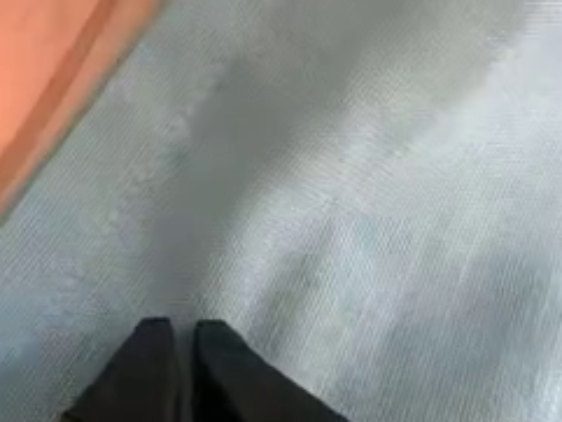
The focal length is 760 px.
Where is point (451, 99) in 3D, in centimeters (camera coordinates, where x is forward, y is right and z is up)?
(13.6, 2.8, 1.9)

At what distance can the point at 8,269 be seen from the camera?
10.6cm

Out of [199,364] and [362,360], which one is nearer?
[199,364]

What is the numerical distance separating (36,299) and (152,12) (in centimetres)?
5.6

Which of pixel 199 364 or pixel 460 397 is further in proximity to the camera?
pixel 460 397

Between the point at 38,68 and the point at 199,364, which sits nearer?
the point at 199,364

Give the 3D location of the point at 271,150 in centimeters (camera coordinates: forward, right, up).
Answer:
(12.3, -0.2, 1.0)

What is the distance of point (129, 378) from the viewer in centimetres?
8.1

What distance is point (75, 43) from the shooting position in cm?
12.5

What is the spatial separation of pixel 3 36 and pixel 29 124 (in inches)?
0.70

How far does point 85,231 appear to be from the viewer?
4.40 inches

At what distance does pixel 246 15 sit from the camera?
0.136 metres

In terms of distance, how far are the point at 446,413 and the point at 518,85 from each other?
6.0 centimetres

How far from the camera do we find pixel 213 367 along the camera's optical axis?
0.290ft

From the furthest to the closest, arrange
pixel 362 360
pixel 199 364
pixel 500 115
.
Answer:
pixel 500 115
pixel 362 360
pixel 199 364

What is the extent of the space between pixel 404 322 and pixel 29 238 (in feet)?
0.193

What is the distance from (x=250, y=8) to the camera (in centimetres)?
13.7

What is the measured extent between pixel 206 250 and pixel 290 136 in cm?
2.4

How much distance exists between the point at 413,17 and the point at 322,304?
5.6cm

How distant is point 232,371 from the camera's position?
87mm

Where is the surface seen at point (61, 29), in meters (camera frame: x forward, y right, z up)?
(0.125, -0.038, 0.031)

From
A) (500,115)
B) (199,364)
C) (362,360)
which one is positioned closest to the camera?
(199,364)

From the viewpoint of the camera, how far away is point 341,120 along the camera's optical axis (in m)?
0.128
